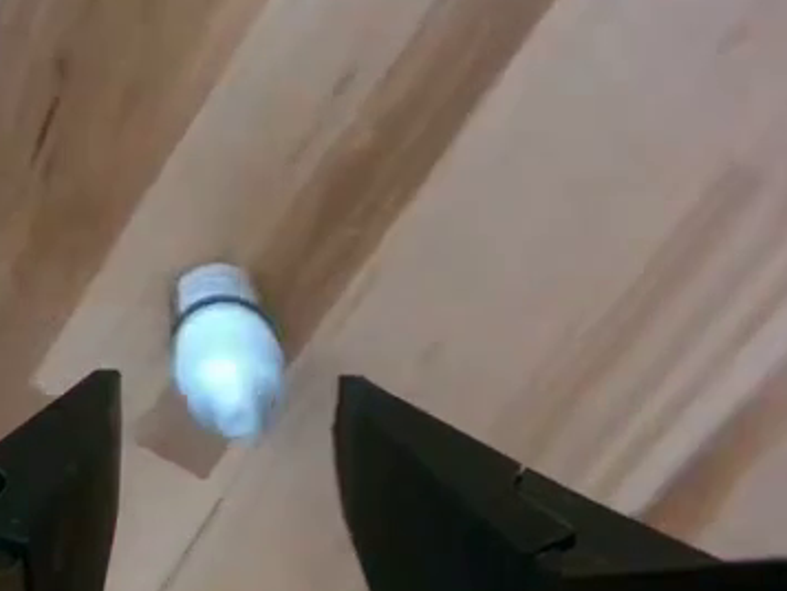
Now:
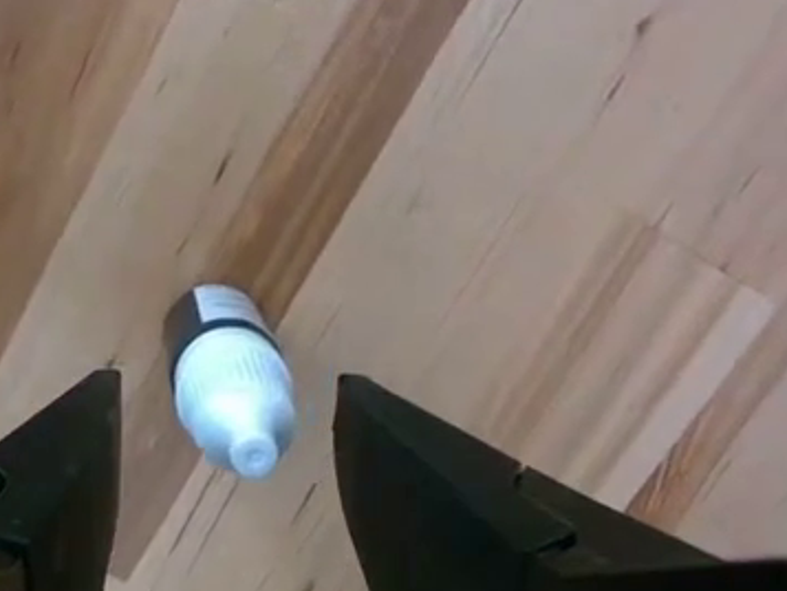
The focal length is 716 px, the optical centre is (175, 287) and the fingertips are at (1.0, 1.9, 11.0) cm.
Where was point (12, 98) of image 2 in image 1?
[146, 5]
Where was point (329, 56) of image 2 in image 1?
out of view
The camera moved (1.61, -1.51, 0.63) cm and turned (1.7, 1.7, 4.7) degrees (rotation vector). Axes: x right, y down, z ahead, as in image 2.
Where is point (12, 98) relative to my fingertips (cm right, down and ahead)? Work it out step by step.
In image 1: (146, 5)
Lens distortion: small
Without the rotation = (146, 5) rotated by (-1.7, -1.7, -4.7) degrees = (103, 33)
Disparity in x = 103 - 12 = 91 px
Pixels from centre = 103 - 175 = -72 px
Depth = (focal length * move right - pixels from centre * move ahead) / disparity = (716 * 1.61 - (-72) * 0.63) / 91 = (1152.76 - (-45.36)) / 91 = 1198.12 / 91 = 13.2 cm
Right of the camera = (x - centre x) * depth / focal length = (12 - 175) * 13.2 / 716 = -3.0 cm
Down from the camera = (y - centre y) * depth / focal length = (98 - 287) * 13.2 / 716 = -3.5 cm
Offset = (right, down, depth) - fingertips = (-3.0, -3.5, 13.2) - (1.0, 1.9, 11.0) = (-4.0, -5.4, 2.2) cm
Would the fingertips close on that exact spot? no
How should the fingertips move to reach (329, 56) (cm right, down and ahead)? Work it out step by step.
In image 1: out of view, so can't triangulate
Estimated depth ≈ 12.7 cm
Right of the camera = (x - centre x) * depth / focal length = (329 - 175) * 12.7 / 716 = 2.7 cm
Down from the camera = (y - centre y) * depth / focal length = (56 - 287) * 12.7 / 716 = -4.1 cm
Offset = (right, down, depth) - fingertips = (2.7, -4.1, 12.7) - (1.0, 1.9, 11.0) = (1.7, -6.0, 1.7) cm
Would the fingertips close on that exact spot? no
